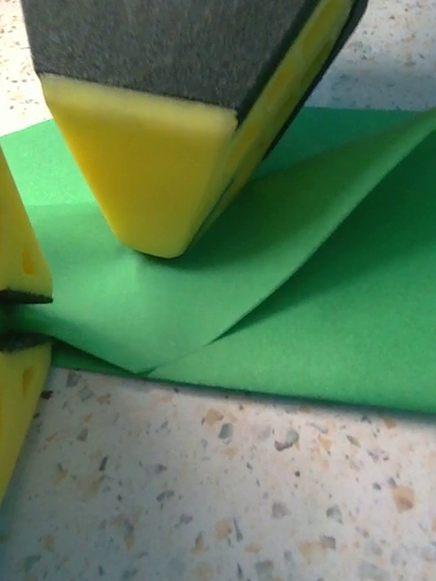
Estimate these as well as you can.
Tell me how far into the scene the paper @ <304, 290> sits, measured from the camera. That's 9.3 cm.
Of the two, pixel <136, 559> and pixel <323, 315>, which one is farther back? Pixel <323, 315> sits farther back.
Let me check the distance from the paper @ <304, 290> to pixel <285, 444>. Just about 3.2 cm.
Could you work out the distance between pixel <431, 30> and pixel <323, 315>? Roughly 13.4 cm.
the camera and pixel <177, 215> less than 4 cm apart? no
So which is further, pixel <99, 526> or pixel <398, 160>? Pixel <398, 160> is the more distant one.
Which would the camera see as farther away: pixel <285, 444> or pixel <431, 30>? Pixel <431, 30> is further.
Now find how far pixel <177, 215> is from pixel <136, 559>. 6.0 cm
